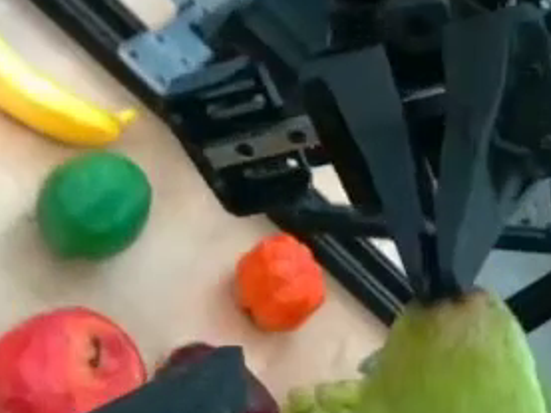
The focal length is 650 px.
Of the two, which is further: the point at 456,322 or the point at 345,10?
the point at 345,10

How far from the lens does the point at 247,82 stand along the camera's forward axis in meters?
0.229

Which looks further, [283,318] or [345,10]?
[283,318]

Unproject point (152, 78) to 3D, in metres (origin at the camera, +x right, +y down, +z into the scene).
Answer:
(-0.104, -0.112, 0.612)

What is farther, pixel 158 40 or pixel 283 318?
pixel 158 40

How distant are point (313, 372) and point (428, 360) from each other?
0.414 metres

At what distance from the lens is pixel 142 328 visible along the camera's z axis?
0.467 m

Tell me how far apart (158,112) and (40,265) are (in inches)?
8.35

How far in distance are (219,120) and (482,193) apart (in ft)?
0.353

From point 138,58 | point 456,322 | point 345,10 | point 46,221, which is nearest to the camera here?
point 456,322

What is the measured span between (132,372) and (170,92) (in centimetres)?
18.9

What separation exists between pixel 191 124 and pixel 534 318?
488 millimetres

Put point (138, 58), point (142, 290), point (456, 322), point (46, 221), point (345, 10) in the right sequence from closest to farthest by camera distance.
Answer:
point (456, 322) → point (345, 10) → point (46, 221) → point (142, 290) → point (138, 58)

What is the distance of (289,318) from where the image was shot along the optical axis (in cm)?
52.4

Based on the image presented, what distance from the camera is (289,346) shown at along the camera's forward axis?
21.70 inches

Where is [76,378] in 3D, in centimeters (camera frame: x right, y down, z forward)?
(-9.6, 8.6, 33.5)

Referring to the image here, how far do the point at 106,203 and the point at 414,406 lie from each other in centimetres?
32.1

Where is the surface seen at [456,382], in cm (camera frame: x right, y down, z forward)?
(4.3, 4.2, 14.6)

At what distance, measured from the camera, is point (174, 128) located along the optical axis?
9.32 inches

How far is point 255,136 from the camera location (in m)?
0.229

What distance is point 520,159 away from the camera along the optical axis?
0.633 feet

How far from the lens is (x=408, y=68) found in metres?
0.205

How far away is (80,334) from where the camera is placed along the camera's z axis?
34.8 centimetres
